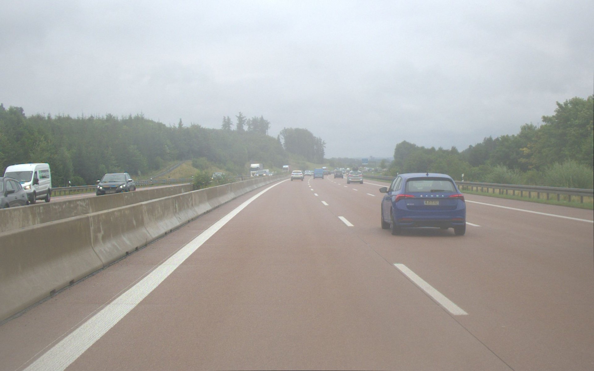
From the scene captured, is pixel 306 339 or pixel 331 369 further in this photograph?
pixel 306 339

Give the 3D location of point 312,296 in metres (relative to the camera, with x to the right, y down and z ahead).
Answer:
(0.21, 1.40, 12.97)

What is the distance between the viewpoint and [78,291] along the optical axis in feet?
43.7

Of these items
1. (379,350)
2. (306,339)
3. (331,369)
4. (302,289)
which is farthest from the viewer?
(302,289)

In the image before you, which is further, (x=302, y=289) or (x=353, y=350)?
(x=302, y=289)

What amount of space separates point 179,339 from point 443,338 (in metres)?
2.42

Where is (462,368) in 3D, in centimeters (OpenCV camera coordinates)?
(131, 146, 832)

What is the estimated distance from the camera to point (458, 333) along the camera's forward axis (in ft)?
33.3

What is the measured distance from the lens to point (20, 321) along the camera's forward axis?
35.0ft

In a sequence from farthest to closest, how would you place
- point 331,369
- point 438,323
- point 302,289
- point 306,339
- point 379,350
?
point 302,289 > point 438,323 > point 306,339 > point 379,350 > point 331,369

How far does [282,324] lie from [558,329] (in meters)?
2.70

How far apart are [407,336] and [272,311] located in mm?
2128

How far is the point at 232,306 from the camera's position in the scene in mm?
12047

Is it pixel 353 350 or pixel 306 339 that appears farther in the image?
pixel 306 339

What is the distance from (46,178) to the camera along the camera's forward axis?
65.1 metres

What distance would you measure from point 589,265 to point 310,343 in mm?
9266

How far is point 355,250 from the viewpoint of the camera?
795 inches

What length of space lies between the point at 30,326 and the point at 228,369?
9.36ft

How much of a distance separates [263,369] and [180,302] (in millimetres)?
4231

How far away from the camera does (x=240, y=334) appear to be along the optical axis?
9.89 meters

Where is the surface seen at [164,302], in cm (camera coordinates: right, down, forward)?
(-153, 140, 1240)

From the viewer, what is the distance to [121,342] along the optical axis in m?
9.60

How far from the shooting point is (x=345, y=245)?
71.3ft
